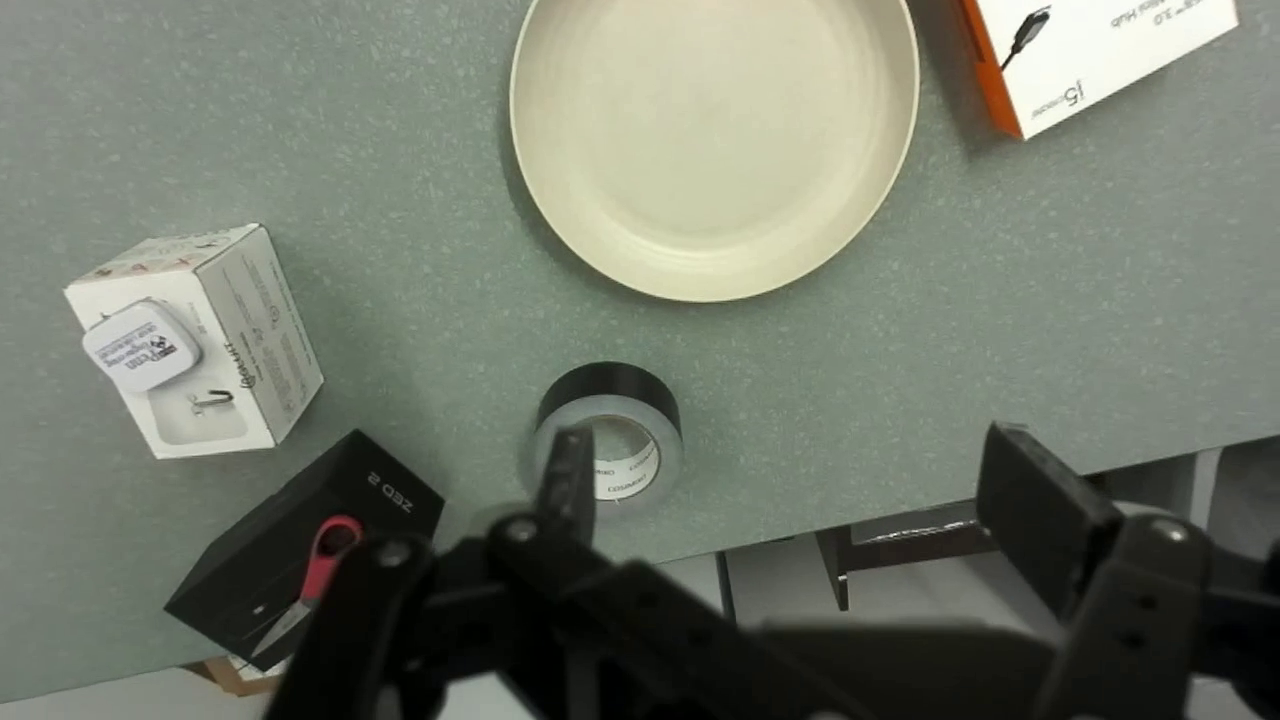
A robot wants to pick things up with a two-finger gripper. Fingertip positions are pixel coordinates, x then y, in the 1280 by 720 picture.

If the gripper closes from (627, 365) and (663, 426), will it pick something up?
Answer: No

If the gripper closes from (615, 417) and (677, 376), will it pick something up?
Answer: Yes

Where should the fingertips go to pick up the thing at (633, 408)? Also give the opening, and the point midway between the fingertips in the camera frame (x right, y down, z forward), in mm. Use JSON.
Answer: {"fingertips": [[643, 441], [691, 447]], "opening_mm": 39, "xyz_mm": [19, 65, 587]}

